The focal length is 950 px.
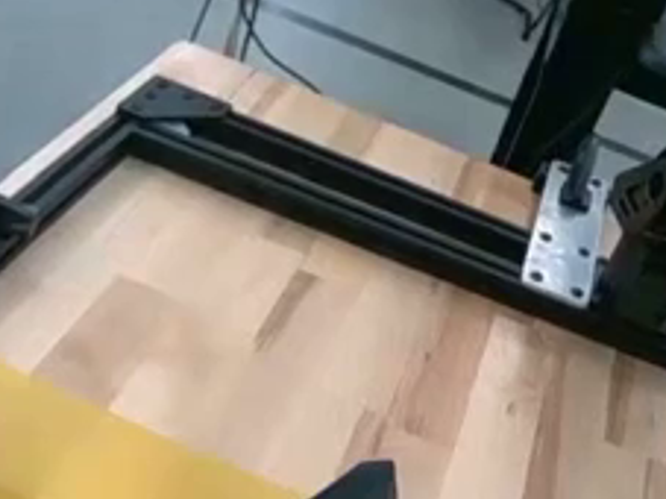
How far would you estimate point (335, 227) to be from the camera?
0.67 m

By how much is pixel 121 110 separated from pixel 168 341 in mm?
223

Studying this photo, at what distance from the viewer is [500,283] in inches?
25.60

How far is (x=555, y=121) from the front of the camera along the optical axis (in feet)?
3.42

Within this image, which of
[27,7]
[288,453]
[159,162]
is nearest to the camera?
[288,453]

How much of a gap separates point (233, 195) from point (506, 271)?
0.20 meters

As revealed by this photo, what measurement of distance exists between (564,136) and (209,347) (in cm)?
61.2

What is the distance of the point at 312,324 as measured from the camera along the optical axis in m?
0.60

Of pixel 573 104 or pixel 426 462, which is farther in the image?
pixel 573 104

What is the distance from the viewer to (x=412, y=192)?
71.0 centimetres

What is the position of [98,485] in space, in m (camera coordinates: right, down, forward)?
(-0.110, 0.114, 0.468)

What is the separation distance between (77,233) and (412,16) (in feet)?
8.82

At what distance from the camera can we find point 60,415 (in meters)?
0.50

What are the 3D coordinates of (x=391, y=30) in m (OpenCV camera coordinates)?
(0.194, -0.675, 3.037)

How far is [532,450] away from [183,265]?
24.5cm

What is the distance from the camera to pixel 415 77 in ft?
9.22

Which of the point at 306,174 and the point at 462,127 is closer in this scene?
the point at 306,174

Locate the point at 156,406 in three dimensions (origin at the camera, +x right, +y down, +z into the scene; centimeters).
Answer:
(-9.1, 8.4, 51.6)

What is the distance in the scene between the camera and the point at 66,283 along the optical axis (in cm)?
57.9

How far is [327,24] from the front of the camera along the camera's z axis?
293.2 centimetres

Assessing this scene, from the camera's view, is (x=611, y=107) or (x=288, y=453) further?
(x=611, y=107)

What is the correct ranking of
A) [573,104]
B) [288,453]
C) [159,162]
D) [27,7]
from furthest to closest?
[27,7] → [573,104] → [159,162] → [288,453]

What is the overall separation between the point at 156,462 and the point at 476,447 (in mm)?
180
